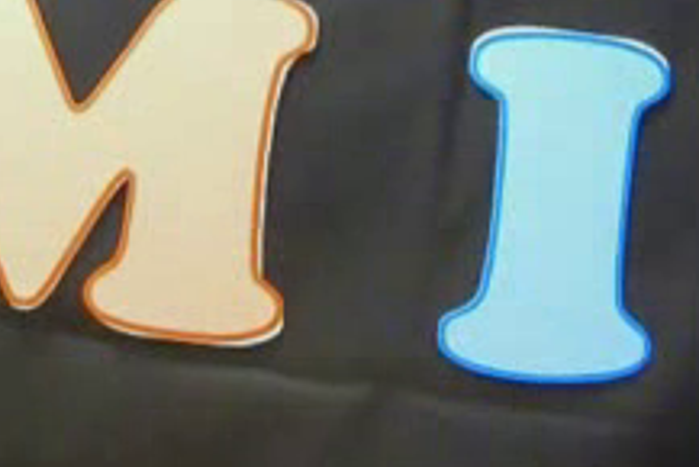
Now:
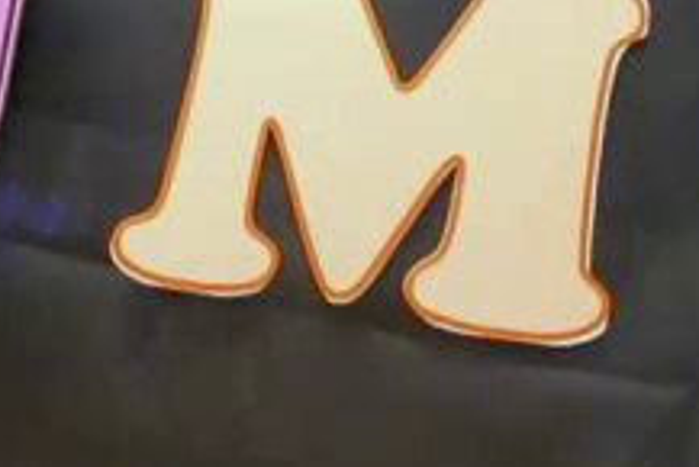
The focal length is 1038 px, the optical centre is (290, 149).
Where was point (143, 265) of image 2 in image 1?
out of view
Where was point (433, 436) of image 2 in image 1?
[129, 436]
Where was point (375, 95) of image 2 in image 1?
[51, 115]
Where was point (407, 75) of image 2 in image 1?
[80, 96]
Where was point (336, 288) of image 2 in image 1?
[20, 295]
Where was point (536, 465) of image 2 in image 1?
[222, 459]
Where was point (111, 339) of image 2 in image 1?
out of view
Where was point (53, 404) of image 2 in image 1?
out of view
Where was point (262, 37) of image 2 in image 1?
out of view
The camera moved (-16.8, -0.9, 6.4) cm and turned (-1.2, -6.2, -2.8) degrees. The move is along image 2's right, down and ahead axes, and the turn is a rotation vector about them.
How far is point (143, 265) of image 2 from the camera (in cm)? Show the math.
Same point in image 1: out of view, so can't triangulate
Depth by eye ≈ 77.1 cm
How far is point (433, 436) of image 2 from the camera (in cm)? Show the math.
Same point in image 1: (129, 436)
Lens distortion: too large to triangulate
Depth by eye ≈ 75.0 cm
